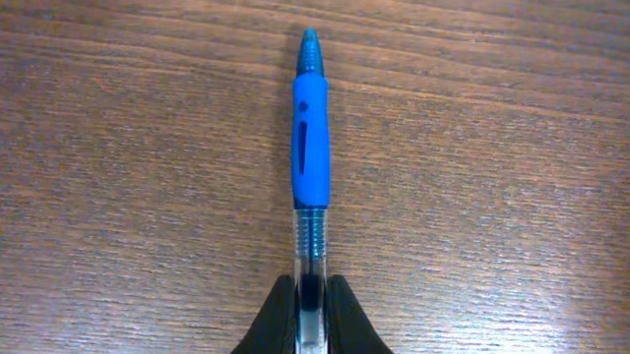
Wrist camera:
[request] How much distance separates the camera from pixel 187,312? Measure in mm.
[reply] Pixel 187,312 sits about 101 millimetres away.
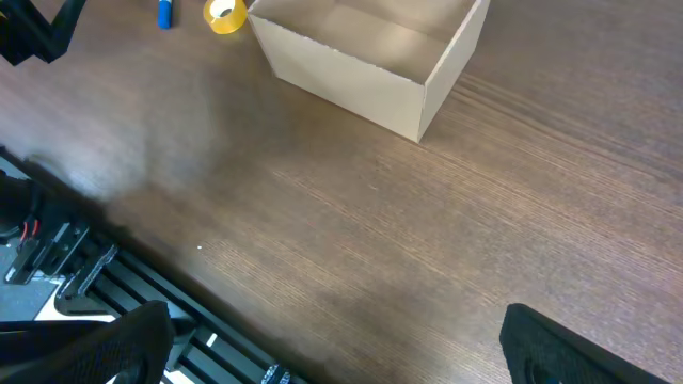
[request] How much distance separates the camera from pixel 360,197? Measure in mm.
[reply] Pixel 360,197 sits about 365 millimetres away.
